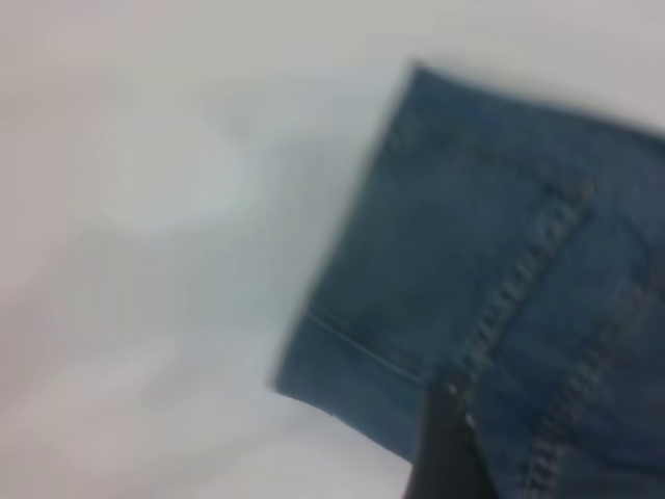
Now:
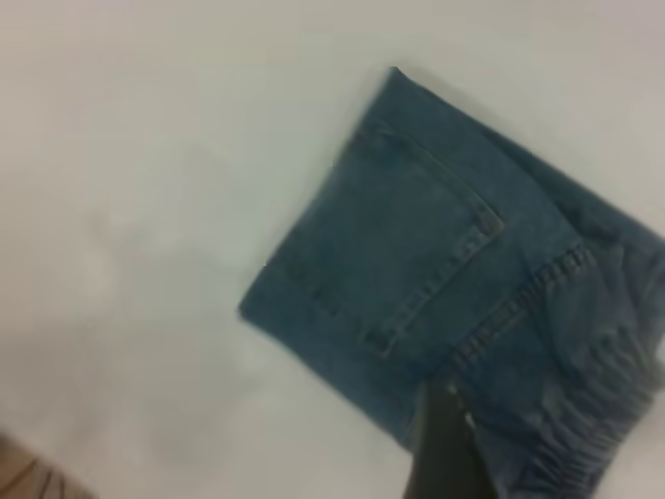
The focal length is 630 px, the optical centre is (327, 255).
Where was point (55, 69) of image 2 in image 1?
[25, 74]
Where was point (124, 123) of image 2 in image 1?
[85, 136]
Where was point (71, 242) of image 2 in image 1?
[18, 266]
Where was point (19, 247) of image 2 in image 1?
out of view
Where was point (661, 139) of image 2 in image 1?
out of view
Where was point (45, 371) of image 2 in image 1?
out of view
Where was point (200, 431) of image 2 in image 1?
out of view
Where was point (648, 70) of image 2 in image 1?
out of view
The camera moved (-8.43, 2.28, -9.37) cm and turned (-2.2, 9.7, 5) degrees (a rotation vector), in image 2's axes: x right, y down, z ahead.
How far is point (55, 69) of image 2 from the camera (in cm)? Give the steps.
Match in image 1: (25, 74)
Lens distortion: small
Without the rotation = (25, 74) rotated by (2.2, -9.7, -5) degrees = (-142, 62)
Shift in x = -142 - 55 = -197 px
Pixels from centre = -142 - 327 = -469 px
Depth = (focal length * move right - pixels from centre * move ahead) / shift = (630 * (-8.43) - (-469) * (-9.37)) / (-197) = (-5310.9 - 4394.53) / (-197) = -9705.43 / (-197) = 49.3 cm
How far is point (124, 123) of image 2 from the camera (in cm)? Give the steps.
Match in image 1: (85, 136)
Lens distortion: small
Without the rotation = (85, 136) rotated by (2.2, -9.7, -5) degrees = (-62, 128)
Shift in x = -62 - 124 = -186 px
Pixels from centre = -62 - 327 = -389 px
Depth = (focal length * move right - pixels from centre * move ahead) / shift = (630 * (-8.43) - (-389) * (-9.37)) / (-186) = (-5310.9 - 3644.93) / (-186) = -8955.83 / (-186) = 48.1 cm
